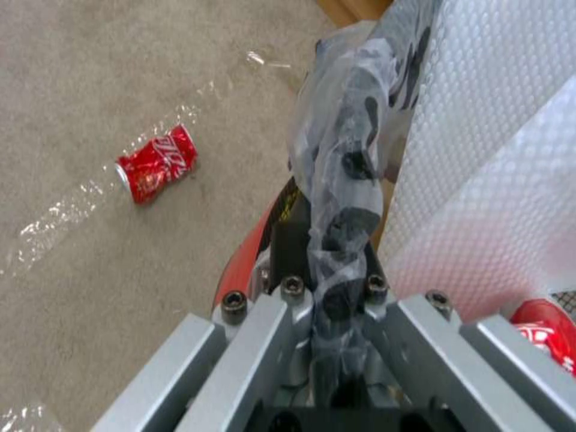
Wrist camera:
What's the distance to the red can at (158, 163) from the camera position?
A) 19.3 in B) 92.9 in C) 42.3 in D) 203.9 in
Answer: A) 19.3 in
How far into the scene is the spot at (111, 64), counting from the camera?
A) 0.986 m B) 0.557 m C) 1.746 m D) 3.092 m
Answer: B) 0.557 m
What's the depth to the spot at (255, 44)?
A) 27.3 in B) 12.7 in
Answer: A) 27.3 in
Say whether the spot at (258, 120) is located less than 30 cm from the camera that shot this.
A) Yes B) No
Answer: B) No
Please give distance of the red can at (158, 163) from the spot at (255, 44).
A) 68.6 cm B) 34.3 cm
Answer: B) 34.3 cm
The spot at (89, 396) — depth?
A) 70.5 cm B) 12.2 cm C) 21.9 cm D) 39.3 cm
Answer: D) 39.3 cm
